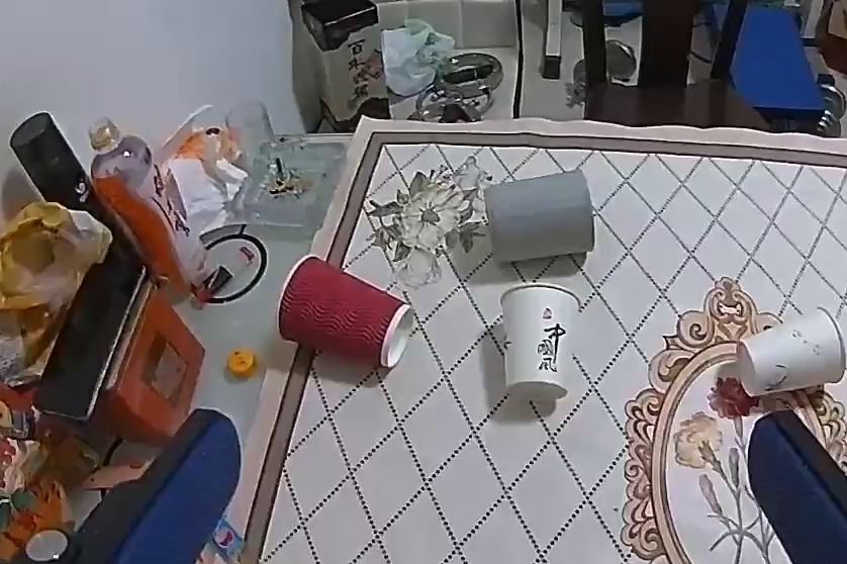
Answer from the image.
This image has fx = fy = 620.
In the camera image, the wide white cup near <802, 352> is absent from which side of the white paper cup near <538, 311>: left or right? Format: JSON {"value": "left"}
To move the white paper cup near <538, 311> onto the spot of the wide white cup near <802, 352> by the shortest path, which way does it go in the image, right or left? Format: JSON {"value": "right"}
